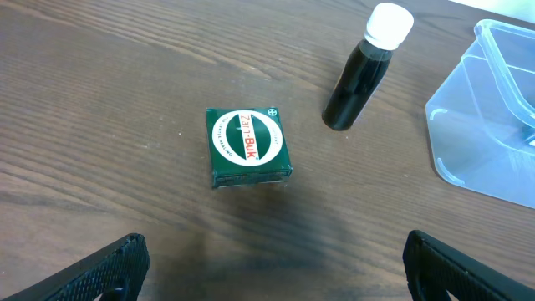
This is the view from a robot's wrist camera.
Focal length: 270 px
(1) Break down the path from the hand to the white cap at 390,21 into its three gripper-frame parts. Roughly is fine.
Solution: 88 mm to the right, then 71 mm up, then 144 mm forward
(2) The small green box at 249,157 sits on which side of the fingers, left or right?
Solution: left
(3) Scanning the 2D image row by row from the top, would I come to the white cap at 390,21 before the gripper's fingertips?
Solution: yes
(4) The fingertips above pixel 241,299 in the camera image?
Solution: yes
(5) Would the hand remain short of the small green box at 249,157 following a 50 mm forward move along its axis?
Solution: yes
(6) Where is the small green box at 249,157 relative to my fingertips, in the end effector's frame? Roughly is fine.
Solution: 14 mm to the left, then 23 mm down, then 112 mm forward
